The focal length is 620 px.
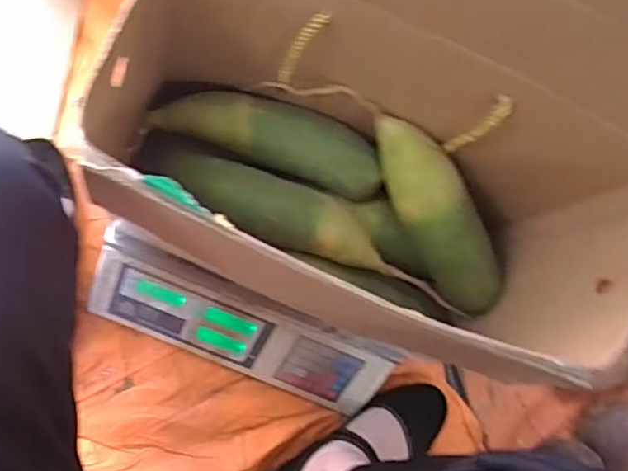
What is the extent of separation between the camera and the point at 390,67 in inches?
19.99

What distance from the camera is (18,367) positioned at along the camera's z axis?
11.65 inches

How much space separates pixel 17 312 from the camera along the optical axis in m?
0.292

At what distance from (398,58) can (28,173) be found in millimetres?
294

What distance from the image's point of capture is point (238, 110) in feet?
1.806

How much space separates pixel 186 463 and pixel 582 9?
21.38 inches

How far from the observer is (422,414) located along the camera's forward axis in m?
0.775

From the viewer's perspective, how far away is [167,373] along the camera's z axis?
0.693 metres

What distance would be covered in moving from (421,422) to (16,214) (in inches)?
23.75

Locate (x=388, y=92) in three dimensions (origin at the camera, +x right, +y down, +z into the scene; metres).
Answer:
(0.048, -0.106, 0.527)

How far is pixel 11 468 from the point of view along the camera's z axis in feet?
0.981

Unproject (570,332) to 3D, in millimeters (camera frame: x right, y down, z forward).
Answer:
(171, 73, 487)

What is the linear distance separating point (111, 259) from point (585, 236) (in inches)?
16.66

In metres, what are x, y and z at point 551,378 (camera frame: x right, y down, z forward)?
(0.142, 0.094, 0.430)

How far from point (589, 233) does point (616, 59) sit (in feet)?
0.494

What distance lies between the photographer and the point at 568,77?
44.9 centimetres

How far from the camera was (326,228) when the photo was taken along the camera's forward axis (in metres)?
0.526
